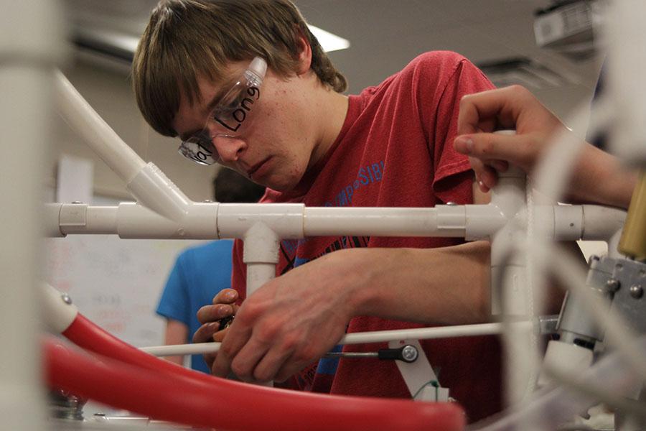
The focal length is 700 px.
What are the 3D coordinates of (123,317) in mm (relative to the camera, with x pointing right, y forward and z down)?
(-1181, 4180, 602)

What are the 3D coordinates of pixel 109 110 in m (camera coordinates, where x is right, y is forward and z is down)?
(-1.31, 4.31, -0.64)

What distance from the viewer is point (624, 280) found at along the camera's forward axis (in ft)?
1.60

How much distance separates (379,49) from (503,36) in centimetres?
70

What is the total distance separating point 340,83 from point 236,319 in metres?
0.74

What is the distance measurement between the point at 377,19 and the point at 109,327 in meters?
2.32

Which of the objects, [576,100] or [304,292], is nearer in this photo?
[304,292]

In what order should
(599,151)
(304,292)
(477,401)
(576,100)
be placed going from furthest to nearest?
(576,100), (477,401), (304,292), (599,151)

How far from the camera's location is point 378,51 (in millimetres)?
4156

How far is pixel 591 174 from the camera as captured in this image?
0.67 meters

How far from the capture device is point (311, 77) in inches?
50.8

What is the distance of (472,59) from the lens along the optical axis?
437 cm

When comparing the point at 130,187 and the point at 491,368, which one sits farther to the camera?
the point at 491,368

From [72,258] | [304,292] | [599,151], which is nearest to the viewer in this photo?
[599,151]

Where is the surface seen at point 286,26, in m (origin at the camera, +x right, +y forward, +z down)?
(-0.07, 1.27, -0.34)

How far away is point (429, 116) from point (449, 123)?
5 centimetres

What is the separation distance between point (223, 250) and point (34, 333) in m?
1.88

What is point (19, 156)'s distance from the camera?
26cm

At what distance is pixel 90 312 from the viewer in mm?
4066

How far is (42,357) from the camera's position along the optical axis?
277 mm

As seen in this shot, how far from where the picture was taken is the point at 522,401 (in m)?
0.48

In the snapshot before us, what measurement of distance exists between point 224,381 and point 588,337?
0.85 feet

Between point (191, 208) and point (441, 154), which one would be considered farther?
point (441, 154)
